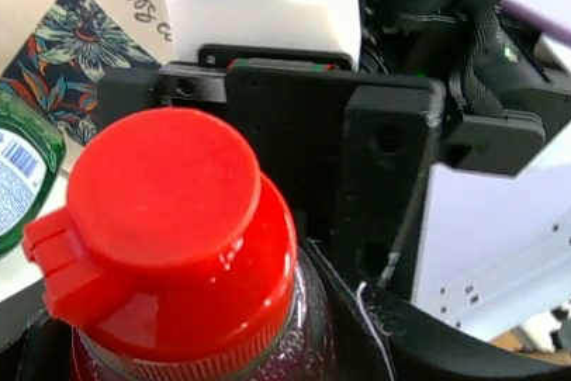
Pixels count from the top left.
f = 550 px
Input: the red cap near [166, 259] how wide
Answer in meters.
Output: 0.033m
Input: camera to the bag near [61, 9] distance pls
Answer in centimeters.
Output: 42.7cm
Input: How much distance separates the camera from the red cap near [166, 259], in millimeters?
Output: 59mm
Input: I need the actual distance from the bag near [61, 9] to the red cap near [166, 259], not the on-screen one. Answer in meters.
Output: 0.412m
